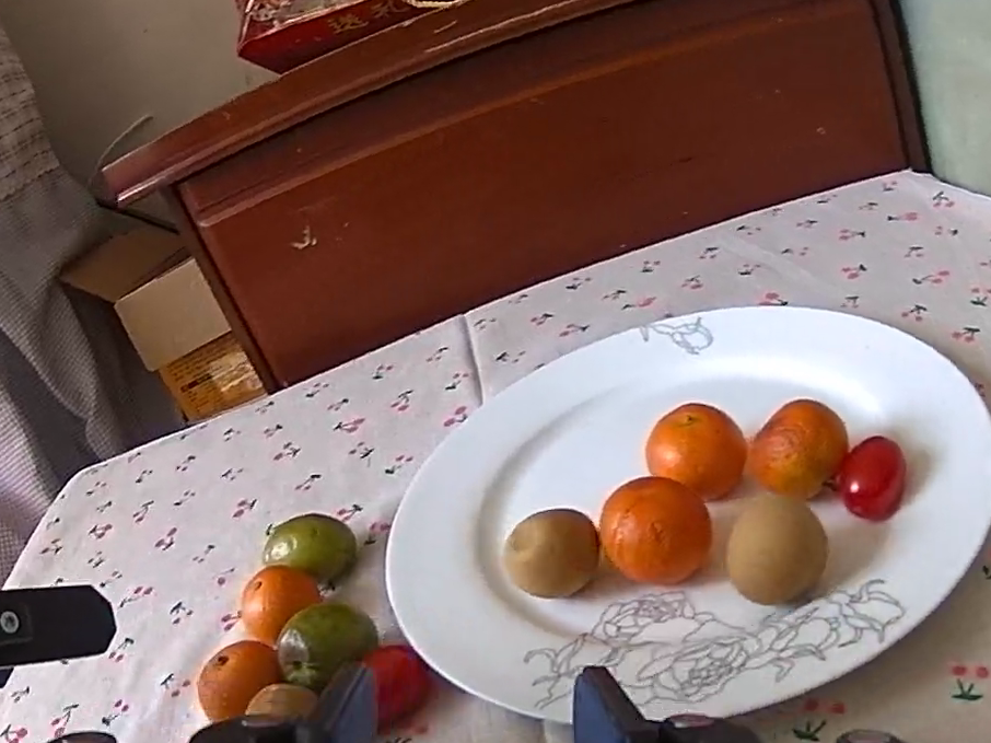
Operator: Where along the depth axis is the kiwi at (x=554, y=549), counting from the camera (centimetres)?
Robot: ~23.2 centimetres
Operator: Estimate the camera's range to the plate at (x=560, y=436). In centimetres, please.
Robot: ~31.4 centimetres
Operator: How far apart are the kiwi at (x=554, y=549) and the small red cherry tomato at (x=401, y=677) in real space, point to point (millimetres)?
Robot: ~57 millimetres
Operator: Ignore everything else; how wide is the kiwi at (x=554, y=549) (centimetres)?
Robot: ~2.9 centimetres
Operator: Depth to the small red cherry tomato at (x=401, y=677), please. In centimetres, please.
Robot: ~23.2 centimetres
